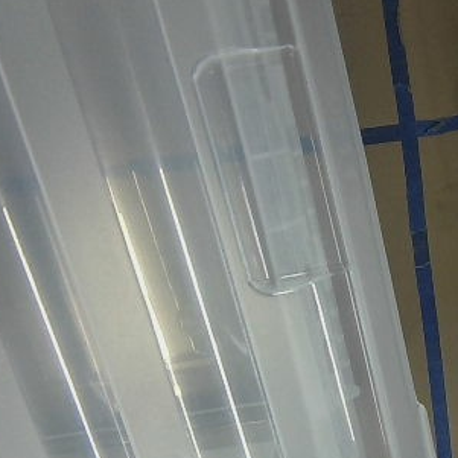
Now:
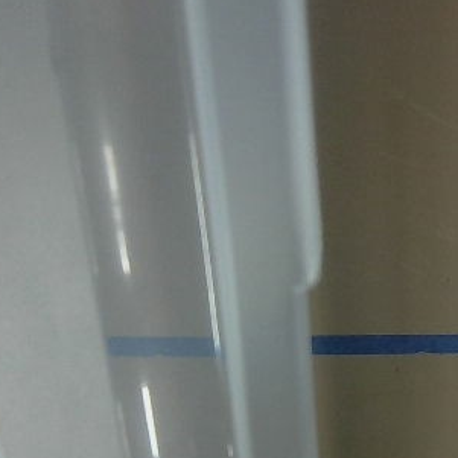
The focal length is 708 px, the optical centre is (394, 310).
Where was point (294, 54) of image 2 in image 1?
out of view
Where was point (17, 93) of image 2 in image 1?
out of view
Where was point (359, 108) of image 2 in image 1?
out of view
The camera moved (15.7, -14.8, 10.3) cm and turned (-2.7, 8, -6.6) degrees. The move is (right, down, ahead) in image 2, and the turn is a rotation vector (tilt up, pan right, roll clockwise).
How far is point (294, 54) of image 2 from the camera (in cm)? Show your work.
In image 1: out of view, so can't triangulate
Depth by eye ~ 28.4 cm
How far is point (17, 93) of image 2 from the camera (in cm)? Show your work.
In image 1: out of view, so can't triangulate
Depth by eye ~ 28.0 cm
